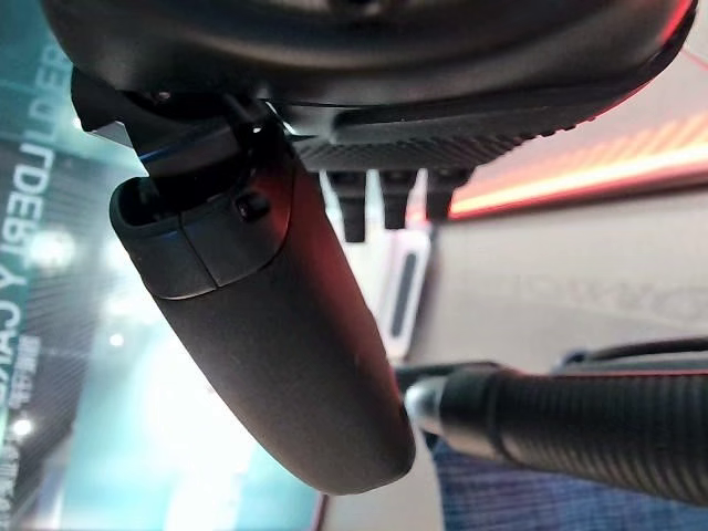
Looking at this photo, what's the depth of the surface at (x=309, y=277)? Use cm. 6.6 centimetres
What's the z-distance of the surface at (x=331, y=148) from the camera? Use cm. 7.1 centimetres
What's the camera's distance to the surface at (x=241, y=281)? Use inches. 2.4 inches
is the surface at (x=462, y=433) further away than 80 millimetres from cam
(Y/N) Y
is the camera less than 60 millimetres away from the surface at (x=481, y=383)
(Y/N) N
